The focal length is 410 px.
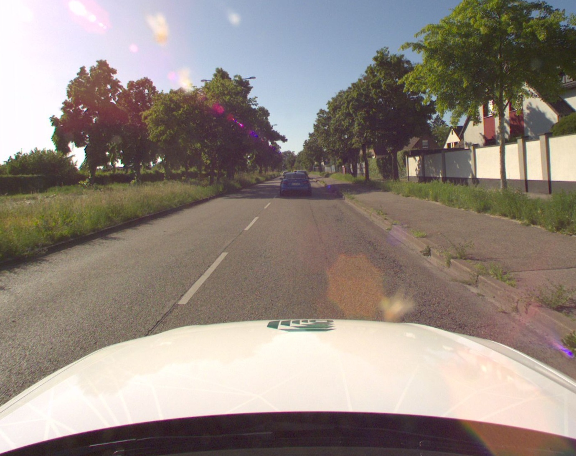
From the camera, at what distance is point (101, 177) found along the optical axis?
58409 millimetres

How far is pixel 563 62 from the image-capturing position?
31.4 ft

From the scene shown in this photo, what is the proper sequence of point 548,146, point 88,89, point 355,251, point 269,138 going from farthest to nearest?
point 269,138, point 88,89, point 548,146, point 355,251

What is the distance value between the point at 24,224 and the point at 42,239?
126 centimetres

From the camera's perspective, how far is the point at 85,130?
4132 centimetres

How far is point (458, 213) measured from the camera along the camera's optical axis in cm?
1129

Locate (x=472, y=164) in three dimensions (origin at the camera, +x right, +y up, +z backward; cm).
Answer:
(939, 322, -2021)

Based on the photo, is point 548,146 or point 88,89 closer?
point 548,146

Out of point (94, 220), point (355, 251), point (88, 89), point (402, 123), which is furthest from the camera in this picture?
point (88, 89)

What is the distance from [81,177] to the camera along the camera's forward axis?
53.2 metres

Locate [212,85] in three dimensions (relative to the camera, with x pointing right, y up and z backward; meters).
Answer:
(-6.65, 12.32, -34.33)

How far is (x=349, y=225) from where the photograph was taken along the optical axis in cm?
1163

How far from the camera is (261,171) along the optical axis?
3035 inches

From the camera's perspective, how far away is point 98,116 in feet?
136

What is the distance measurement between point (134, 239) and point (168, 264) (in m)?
3.39

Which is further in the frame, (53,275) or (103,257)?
(103,257)

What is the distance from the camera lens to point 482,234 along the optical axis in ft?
27.6

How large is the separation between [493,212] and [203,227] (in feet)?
25.6

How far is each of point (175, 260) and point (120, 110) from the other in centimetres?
4333

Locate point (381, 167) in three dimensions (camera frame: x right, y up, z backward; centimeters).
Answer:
(968, 620, -4130)

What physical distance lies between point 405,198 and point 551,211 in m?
9.81

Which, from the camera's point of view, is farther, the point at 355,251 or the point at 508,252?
the point at 355,251

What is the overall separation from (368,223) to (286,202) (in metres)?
8.91
